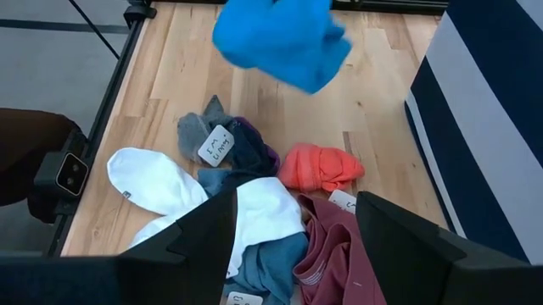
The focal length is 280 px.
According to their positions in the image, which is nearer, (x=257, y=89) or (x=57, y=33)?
(x=257, y=89)

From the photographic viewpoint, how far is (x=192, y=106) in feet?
1.463

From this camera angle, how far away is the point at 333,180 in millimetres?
360

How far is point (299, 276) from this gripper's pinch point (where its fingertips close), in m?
0.193

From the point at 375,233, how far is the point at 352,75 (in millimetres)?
461

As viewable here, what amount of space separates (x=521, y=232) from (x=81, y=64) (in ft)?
6.043

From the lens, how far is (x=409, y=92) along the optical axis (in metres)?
0.457

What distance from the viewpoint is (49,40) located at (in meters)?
1.558

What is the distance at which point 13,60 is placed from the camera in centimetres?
146.2

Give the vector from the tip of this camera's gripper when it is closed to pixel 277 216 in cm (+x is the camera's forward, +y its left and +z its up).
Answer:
(18.8, 0.5, -4.8)

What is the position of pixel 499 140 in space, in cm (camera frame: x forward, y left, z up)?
(27.3, -22.7, 1.4)

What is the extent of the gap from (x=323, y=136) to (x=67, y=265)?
0.412 m

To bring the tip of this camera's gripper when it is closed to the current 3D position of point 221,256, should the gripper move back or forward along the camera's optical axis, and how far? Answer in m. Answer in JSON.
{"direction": "back", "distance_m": 0.025}

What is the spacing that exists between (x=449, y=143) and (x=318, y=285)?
246 mm

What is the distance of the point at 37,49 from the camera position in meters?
1.515

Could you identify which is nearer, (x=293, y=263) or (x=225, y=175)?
(x=293, y=263)

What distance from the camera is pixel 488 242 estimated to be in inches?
11.81

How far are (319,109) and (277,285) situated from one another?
0.931 ft

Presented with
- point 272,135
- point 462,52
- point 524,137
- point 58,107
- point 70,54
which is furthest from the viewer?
point 70,54

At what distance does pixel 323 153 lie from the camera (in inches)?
14.54

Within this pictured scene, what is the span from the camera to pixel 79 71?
144.4cm

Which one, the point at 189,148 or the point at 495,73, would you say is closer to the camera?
the point at 495,73

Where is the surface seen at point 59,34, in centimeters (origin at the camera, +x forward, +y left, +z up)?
(158.7, 124.1, 70.2)

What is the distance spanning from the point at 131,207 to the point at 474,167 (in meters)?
0.420

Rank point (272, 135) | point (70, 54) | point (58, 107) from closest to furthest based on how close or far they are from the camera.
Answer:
1. point (272, 135)
2. point (58, 107)
3. point (70, 54)

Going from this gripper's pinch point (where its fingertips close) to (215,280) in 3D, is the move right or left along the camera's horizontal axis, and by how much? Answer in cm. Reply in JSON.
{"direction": "left", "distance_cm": 2.7}

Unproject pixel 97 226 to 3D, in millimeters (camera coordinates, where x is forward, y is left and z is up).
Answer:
(340, 219, -90)
